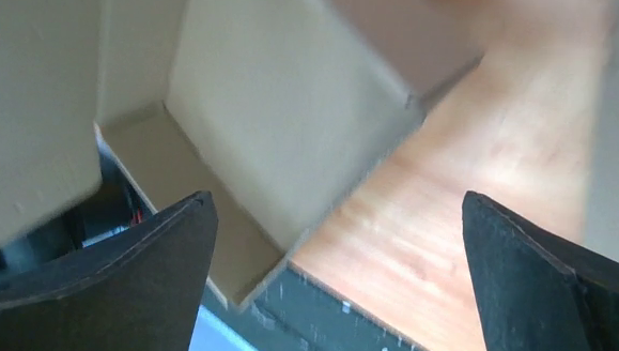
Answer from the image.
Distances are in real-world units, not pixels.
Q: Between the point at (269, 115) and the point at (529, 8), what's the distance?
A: 19.3 centimetres
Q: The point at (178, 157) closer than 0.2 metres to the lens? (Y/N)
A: N
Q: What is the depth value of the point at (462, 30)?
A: 23.5 centimetres
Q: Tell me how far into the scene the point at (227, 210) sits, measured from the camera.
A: 40.0 centimetres
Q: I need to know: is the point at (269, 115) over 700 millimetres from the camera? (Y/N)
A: N
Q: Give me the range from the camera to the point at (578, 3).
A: 19.6 centimetres
